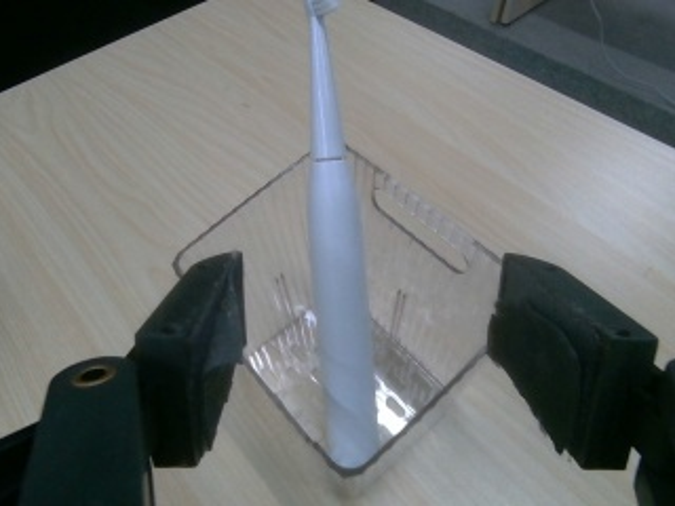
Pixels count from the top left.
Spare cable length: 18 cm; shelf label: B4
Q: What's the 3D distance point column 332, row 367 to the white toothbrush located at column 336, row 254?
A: 5.1cm
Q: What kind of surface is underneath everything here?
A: It is a light tabletop with a wood-grain look.
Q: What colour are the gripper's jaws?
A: Black or very dark.
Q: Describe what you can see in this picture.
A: A white electric toothbrush stands upright in a clear plastic container on a pale wood-grain table. Two dark gripper jaws are on either side of the container. Part of a grey floor shows at the top right.
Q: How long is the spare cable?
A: 18 cm
